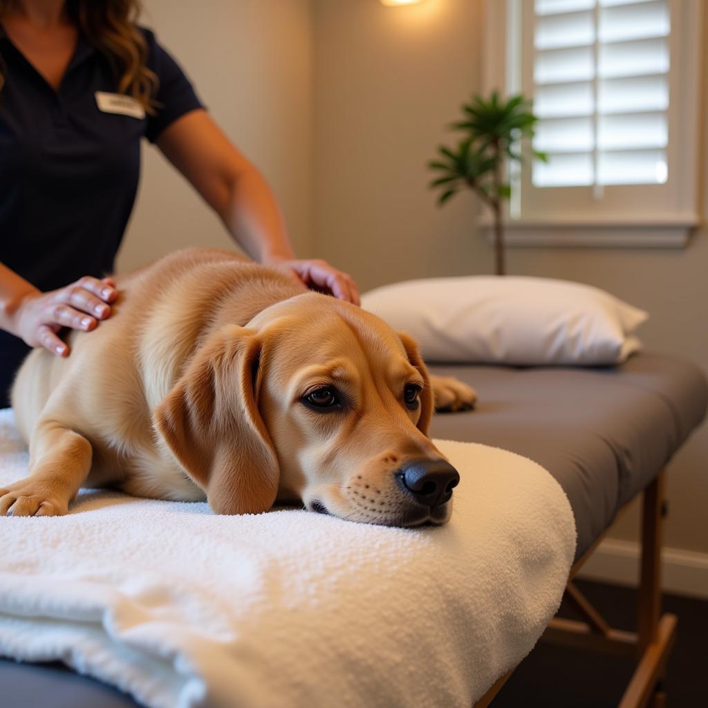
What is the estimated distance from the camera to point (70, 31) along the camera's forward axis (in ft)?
5.39

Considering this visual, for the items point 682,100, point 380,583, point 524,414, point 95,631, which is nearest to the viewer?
point 95,631

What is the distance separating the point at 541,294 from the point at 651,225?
951mm

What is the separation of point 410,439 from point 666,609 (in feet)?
7.09

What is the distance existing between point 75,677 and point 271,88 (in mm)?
2992

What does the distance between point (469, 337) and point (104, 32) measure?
3.44ft

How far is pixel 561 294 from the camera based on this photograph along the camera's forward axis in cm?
207

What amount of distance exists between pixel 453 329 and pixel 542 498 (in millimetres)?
1147

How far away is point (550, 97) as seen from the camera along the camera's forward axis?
2975 mm

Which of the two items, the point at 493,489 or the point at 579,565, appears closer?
the point at 493,489

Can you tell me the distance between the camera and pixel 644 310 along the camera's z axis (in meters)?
2.92

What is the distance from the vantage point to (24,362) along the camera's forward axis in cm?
133

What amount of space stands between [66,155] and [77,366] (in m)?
0.65

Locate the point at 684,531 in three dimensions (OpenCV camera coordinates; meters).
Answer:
(1.12, 0.60, 2.88)

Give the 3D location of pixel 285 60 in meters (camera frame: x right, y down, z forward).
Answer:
(-0.27, -1.15, 3.33)

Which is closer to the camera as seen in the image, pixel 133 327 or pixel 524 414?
pixel 133 327

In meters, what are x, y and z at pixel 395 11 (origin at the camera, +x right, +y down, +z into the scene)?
(0.16, -1.32, 3.28)

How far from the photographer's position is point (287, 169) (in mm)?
3412

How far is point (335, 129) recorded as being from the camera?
11.5 feet

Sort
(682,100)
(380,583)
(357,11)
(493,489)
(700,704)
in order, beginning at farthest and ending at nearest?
(357,11)
(682,100)
(700,704)
(493,489)
(380,583)

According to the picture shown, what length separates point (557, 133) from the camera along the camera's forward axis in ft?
9.79

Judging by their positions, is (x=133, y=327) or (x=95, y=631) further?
(x=133, y=327)

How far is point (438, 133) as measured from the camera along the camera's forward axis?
3.25 meters
